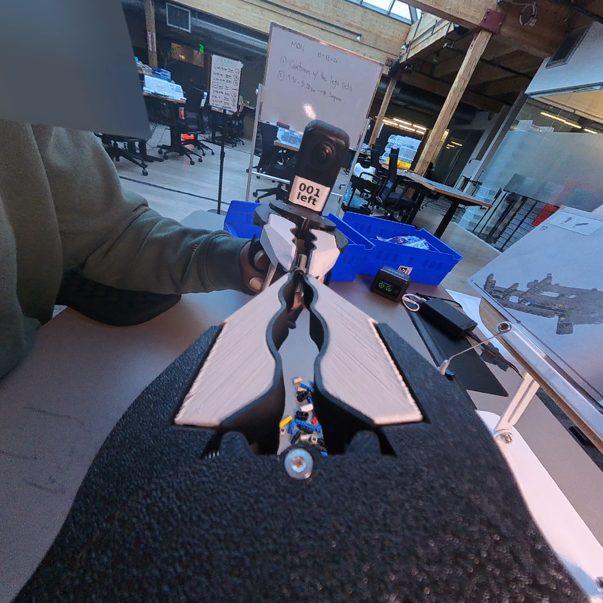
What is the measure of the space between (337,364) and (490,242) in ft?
20.325

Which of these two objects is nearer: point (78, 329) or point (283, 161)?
point (78, 329)

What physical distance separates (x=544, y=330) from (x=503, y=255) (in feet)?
0.425

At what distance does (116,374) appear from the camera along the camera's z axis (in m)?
0.290

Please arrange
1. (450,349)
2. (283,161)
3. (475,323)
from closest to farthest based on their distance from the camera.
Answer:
(450,349) → (475,323) → (283,161)

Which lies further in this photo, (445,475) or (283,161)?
(283,161)

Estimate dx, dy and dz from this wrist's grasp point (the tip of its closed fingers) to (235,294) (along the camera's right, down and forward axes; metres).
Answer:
(-0.122, 0.001, 0.314)

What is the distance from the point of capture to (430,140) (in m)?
4.641

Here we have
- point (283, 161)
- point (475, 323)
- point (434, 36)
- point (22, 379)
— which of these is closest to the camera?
point (22, 379)

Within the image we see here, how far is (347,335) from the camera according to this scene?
9.1cm

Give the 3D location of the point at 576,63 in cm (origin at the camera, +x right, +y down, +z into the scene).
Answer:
(412.2, -357.1, 379.3)

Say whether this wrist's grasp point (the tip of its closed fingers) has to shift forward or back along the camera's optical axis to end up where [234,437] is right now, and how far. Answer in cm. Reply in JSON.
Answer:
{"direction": "back", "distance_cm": 9.3}

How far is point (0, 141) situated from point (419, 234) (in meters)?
0.908

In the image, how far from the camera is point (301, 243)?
0.832 feet

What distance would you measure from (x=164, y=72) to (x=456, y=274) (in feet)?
19.103

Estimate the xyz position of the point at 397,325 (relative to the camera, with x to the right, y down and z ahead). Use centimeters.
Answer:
(19.6, 5.0, 51.6)

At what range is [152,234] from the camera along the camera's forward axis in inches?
13.69

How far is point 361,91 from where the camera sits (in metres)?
2.073

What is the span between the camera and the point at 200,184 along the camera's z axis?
134.63 inches

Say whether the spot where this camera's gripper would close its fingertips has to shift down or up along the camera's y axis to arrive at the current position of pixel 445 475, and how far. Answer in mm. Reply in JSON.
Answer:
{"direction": "down", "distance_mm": 51}

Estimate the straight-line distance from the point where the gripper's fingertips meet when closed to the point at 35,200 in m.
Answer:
0.320

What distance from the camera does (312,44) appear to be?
189.9 cm

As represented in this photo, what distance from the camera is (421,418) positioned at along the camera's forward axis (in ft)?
0.212

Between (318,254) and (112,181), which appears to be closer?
(318,254)

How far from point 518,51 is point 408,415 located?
7.609m

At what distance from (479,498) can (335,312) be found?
67 mm

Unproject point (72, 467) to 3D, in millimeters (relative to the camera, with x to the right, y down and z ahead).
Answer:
(-195, 141, 215)
